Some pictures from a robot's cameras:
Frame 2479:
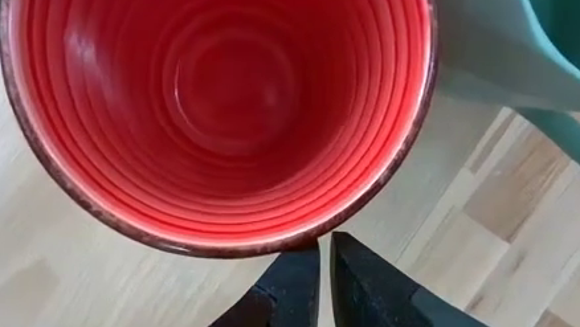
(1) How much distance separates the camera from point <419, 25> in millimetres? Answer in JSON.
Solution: {"value_mm": 91}
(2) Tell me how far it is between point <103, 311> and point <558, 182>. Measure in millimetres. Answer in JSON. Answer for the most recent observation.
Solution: {"value_mm": 258}
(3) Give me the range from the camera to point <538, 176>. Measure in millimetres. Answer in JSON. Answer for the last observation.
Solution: {"value_mm": 251}
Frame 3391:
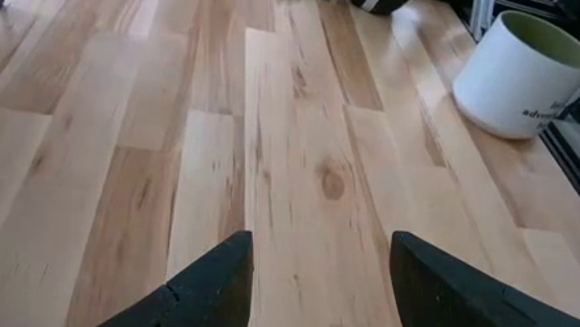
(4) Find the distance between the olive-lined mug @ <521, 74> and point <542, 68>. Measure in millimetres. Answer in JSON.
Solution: {"value_mm": 17}
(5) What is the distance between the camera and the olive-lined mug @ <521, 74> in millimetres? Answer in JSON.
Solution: {"value_mm": 381}
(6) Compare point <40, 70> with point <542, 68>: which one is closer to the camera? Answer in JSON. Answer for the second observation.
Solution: {"value": "point <40, 70>"}
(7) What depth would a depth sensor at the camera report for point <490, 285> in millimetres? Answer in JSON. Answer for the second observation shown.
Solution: {"value_mm": 75}
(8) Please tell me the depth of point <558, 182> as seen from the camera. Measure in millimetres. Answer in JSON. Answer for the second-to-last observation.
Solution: {"value_mm": 253}
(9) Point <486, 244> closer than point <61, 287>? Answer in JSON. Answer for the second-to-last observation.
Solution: {"value": false}
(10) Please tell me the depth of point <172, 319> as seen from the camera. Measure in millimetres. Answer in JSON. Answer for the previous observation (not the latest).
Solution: {"value_mm": 196}
